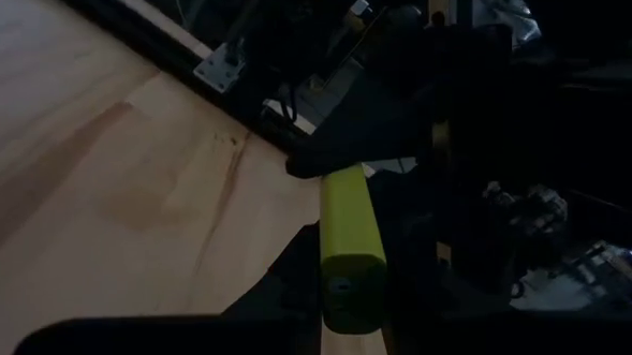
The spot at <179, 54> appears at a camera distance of 18.8in.
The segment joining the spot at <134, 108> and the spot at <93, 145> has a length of 3.2in.
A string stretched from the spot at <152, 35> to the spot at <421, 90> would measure 17.9in.
